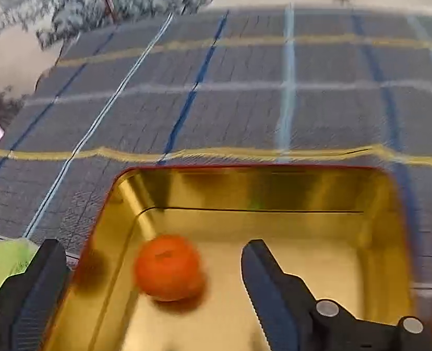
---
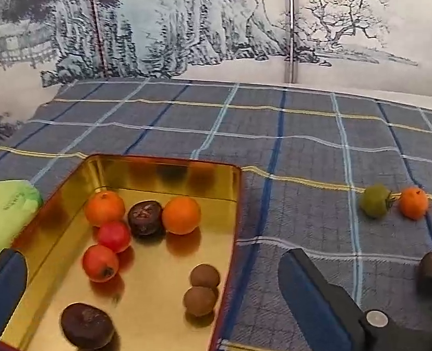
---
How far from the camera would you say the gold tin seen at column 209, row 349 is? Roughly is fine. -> The depth is 17cm.
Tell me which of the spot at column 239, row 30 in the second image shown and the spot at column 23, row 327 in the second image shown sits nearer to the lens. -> The spot at column 23, row 327 in the second image shown is closer to the camera.
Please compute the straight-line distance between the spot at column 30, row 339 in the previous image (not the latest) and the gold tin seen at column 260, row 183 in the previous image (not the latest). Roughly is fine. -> About 16cm.
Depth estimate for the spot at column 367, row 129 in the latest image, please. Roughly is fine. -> The spot at column 367, row 129 in the latest image sits about 50cm away.
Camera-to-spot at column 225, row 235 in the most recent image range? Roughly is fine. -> I'd say 32cm.
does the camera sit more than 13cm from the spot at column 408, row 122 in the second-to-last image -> Yes.
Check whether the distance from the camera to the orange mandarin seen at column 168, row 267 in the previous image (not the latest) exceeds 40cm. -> No.
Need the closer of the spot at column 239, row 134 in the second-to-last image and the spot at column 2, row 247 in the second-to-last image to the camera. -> It looks like the spot at column 2, row 247 in the second-to-last image is nearer.
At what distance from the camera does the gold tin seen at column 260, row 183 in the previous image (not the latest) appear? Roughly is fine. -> Close to 20cm.
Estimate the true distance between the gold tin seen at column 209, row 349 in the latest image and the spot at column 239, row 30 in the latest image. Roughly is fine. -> Straight line: 74cm.
